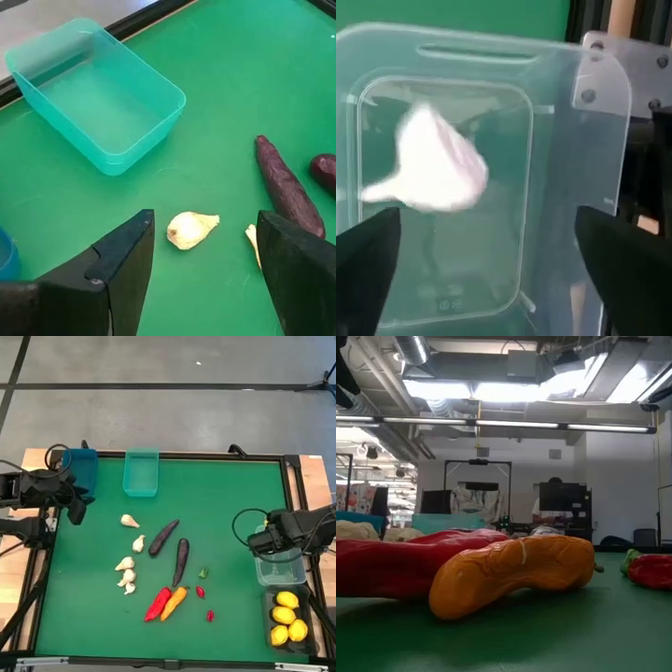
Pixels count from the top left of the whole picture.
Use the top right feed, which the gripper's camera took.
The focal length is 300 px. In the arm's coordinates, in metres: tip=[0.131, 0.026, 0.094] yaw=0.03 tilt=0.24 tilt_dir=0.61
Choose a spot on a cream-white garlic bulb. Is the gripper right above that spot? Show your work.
Cream-white garlic bulb: at (438, 163)
Going straight down, the gripper lands at: (462, 177)
Offset right in the picture ≈ -0.014 m
Offset up in the picture ≈ 0.007 m
Picture right, in the arm's axes = (cos(yaw), sin(yaw)) = (cos(0.03), sin(0.03)) = (1.000, 0.030)
Picture up, in the arm's axes = (-sin(yaw), cos(yaw)) = (-0.030, 1.000)
Move = offset right × picture right + offset up × picture up = -0.014 × (1.000, 0.030) + 0.007 × (-0.030, 1.000) = (-0.014, 0.007) m
Target = tip + move = (0.131, 0.026) + (-0.014, 0.007) = (0.117, 0.033) m
Length of the move = √((-0.014)² + 0.007²) = 0.016 m
Lined up (within 0.02 m)? 0.016 < 0.02, so yes
